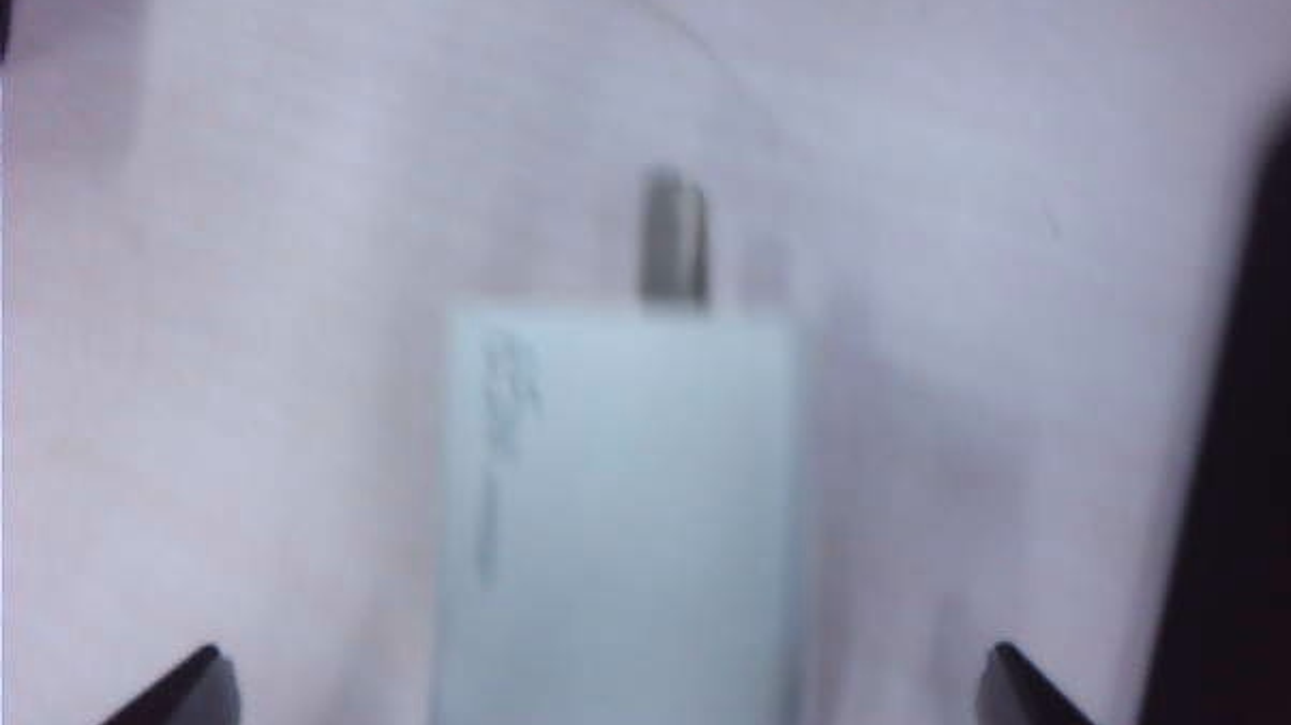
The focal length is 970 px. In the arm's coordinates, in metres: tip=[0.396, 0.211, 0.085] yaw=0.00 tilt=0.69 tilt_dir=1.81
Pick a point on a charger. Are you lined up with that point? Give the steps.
Charger: at (625, 543)
Where the gripper would land if lowered vertically: (633, 636)
Offset right in the picture ≈ -0.001 m
Offset up in the picture ≈ 0.010 m
Picture right, in the arm's axes = (cos(yaw), sin(yaw)) = (cos(0.00), sin(0.00)) = (1.000, 0.000)
Picture up, in the arm's axes = (-sin(yaw), cos(yaw)) = (0.000, 1.000)
Move = offset right · picture right + offset up · picture up = -0.001 · (1.000, 0.000) + 0.010 · (0.000, 1.000) = (-0.001, 0.010) m
New position = tip + move = (0.396, 0.211) + (-0.001, 0.010) = (0.395, 0.221) m
Distance to move = √((-0.001)² + 0.010²) = 0.010 m
Lined up (within 0.02 m)? 0.010 < 0.02, so yes
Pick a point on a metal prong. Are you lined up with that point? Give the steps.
Metal prong: at (676, 239)
Where the gripper would land if lowered vertically: (633, 636)
Offset right in the picture ≈ -0.004 m
Offset up in the picture ≈ 0.049 m
Picture right, in the arm's axes = (cos(yaw), sin(yaw)) = (cos(0.00), sin(0.00)) = (1.000, 0.000)
Picture up, in the arm's axes = (-sin(yaw), cos(yaw)) = (0.000, 1.000)
Move = offset right · picture right + offset up · picture up = -0.004 · (1.000, 0.000) + 0.049 · (0.000, 1.000) = (-0.004, 0.049) m
New position = tip + move = (0.396, 0.211) + (-0.004, 0.049) = (0.392, 0.260) m
Distance to move = √((-0.004)² + 0.049²) = 0.049 m
Lined up (within 0.02 m)? 0.049 ≥ 0.02, so no
